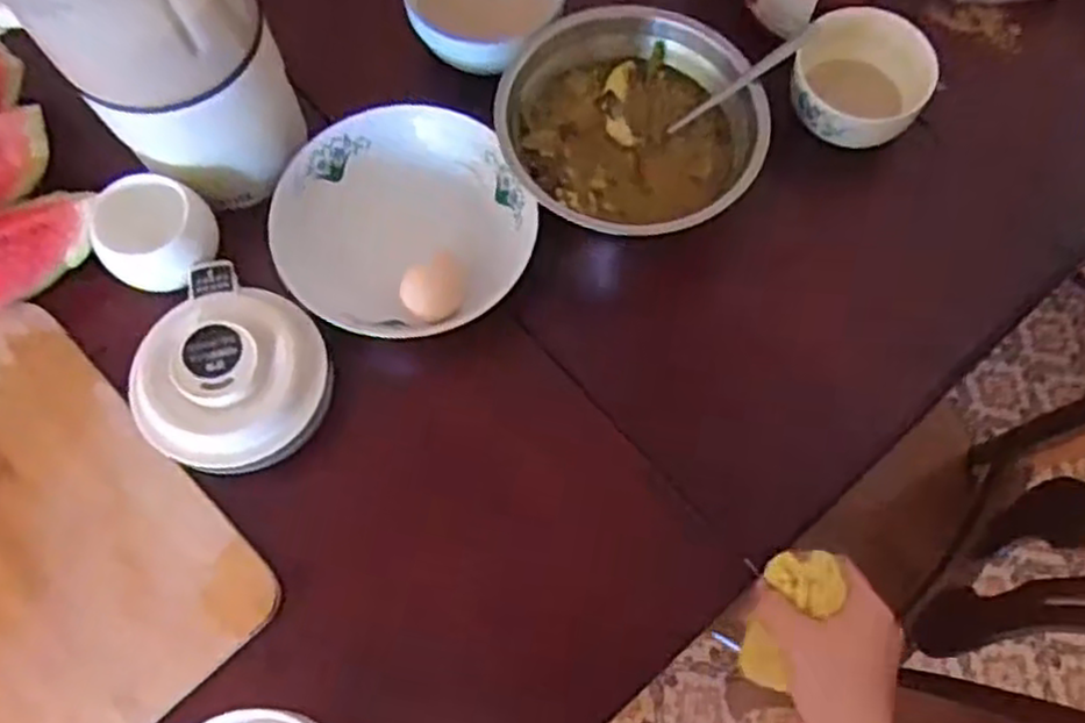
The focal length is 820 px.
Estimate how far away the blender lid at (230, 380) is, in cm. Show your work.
Endpoints: (288, 299), (178, 463)
True size ≈ 13.4 cm
Apparent size = √((288 - 178)² + (463 - 299)²) = 197 px
Distance from the camera = focal length × true size / apparent size = 820 × 13.4 / 197 = 55.8 cm
